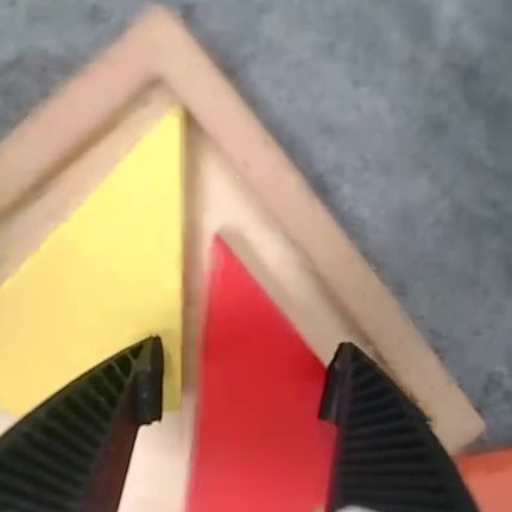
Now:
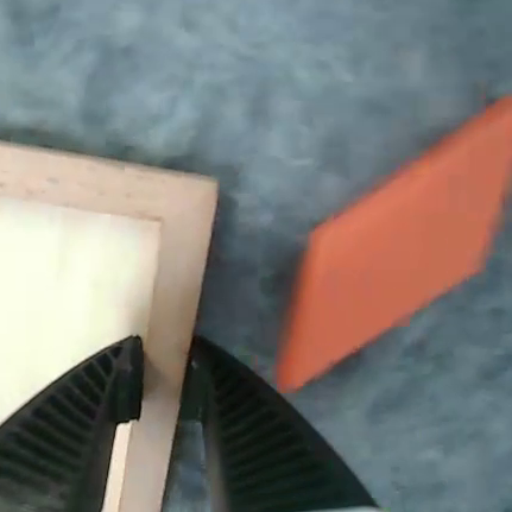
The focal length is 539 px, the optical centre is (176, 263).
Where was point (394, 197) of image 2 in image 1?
out of view
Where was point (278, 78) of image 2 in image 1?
[453, 351]
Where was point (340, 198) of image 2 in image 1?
[464, 451]
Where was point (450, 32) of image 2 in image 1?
out of view
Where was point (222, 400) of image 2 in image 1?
on the gripper
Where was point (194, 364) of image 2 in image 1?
on the gripper
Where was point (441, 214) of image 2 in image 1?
out of view
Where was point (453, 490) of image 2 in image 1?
out of view
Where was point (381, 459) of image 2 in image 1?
out of view
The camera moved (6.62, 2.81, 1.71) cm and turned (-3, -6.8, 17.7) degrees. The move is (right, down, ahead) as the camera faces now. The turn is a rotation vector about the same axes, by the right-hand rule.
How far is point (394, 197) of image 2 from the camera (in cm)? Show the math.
Match in image 1: out of view, so can't triangulate
Estimated depth ≈ 10.6 cm
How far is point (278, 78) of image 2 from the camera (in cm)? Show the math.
Match in image 1: (453, 351)
Lens distortion: small
With the camera's turn undone = (453, 351) rotated by (3, 6.8, -17.7) degrees = (548, 223)
Parallax in x = 548 − 278 = 270 px
Pixels from centre = 548 − 176 = 372 px
Depth = (focal length × move right − pixels from centre × move ahead) / parallax = (539 × 6.62 − 372 × 1.71) / 270 = (3568.18 − 636.12) / 270 = 2932.06 / 270 = 10.9 cm
